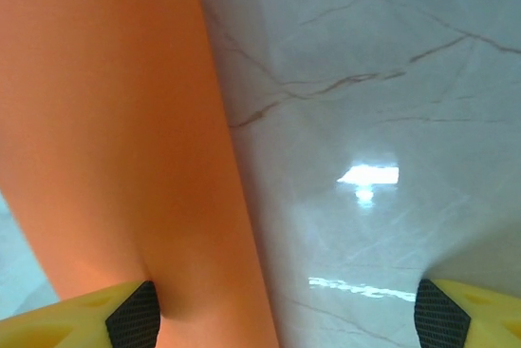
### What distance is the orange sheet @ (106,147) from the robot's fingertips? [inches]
2.2 inches.

